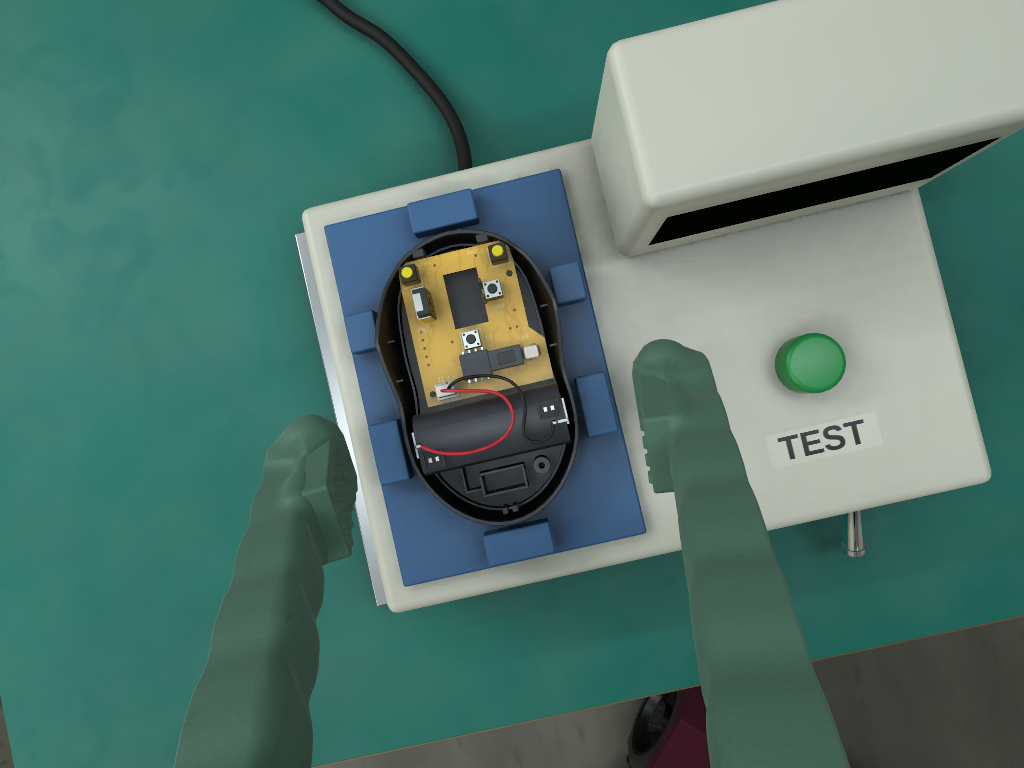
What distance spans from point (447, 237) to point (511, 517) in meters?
0.101

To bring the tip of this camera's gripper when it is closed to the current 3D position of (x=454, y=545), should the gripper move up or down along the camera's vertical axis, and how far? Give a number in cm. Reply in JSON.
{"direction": "down", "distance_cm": 4.8}

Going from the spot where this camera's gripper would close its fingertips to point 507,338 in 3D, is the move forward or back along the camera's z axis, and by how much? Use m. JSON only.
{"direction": "forward", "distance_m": 0.059}

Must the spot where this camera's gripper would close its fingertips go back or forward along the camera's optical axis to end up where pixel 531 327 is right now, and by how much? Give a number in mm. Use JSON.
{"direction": "forward", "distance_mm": 64}

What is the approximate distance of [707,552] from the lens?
0.093 m

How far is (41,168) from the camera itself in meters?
0.304

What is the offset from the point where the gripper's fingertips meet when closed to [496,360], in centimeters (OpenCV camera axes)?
(0.0, -1.8, 5.5)

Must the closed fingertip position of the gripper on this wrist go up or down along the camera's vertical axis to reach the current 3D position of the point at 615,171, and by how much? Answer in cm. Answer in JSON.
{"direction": "up", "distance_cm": 7.7}

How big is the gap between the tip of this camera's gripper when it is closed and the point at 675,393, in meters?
0.051

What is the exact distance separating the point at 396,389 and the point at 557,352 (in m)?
0.057

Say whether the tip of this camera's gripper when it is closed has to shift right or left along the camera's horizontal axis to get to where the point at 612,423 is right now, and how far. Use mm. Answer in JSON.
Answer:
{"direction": "right", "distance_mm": 40}

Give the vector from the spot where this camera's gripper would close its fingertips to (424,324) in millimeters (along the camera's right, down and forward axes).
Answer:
(-26, -31, 60)

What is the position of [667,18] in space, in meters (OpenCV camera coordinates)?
(0.069, -0.163, 0.293)

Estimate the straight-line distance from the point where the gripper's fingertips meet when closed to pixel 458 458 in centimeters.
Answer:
5.2

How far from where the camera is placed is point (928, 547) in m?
0.281

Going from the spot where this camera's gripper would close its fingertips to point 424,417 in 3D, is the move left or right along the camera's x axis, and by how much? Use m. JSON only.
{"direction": "left", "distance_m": 0.025}

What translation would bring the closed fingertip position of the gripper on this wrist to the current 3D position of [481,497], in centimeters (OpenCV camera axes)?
(-0.6, 3.1, 6.3)

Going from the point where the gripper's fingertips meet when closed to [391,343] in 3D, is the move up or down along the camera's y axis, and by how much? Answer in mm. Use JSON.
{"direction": "up", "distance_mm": 24}

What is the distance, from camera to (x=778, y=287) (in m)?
0.238

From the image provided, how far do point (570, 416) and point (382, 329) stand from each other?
2.84 inches
